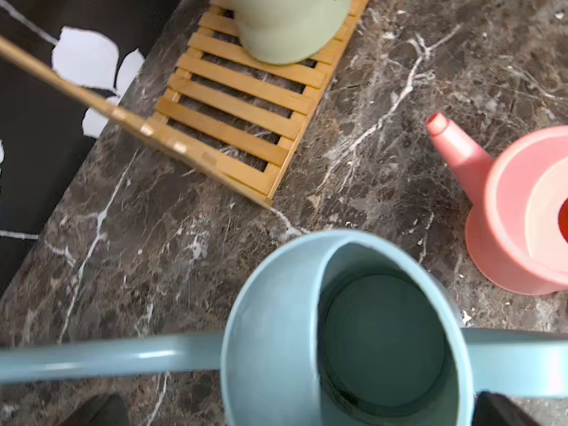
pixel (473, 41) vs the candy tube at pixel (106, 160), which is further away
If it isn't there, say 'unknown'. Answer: unknown
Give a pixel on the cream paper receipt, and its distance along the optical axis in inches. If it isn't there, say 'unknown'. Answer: unknown
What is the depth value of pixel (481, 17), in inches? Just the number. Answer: 15.0
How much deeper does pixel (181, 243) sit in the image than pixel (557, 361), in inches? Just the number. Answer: 12.4
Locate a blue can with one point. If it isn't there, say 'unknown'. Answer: (281, 338)
